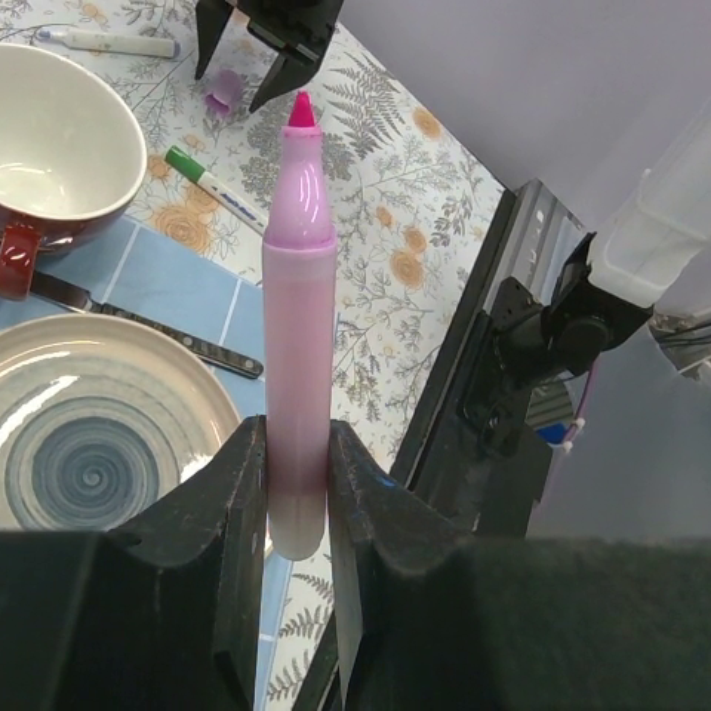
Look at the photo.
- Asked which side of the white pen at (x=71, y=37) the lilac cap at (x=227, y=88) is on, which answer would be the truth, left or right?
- right
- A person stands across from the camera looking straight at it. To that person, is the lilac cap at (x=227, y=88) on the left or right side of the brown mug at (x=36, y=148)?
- left
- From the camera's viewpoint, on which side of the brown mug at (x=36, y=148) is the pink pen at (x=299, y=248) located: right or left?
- right
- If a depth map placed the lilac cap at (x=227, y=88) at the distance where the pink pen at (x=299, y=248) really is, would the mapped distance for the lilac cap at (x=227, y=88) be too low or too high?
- too low
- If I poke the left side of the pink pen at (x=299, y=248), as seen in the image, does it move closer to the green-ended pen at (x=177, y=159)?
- no
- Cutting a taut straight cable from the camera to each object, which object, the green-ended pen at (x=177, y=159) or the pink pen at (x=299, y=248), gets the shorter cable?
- the pink pen
